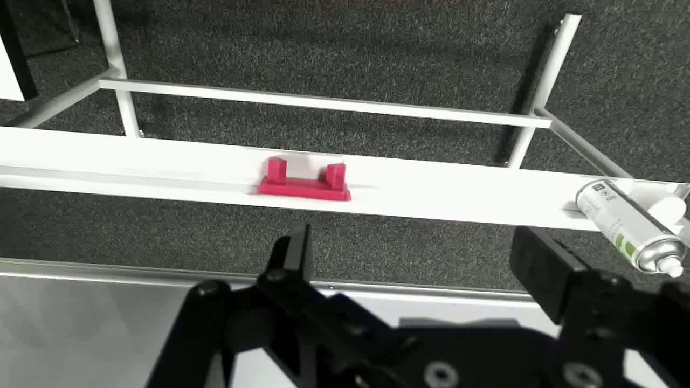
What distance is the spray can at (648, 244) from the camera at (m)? 0.547 meters
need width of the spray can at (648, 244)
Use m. 0.073 meters
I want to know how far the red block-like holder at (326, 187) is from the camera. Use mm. 582 millimeters
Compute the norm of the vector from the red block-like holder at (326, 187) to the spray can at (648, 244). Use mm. 486 millimeters
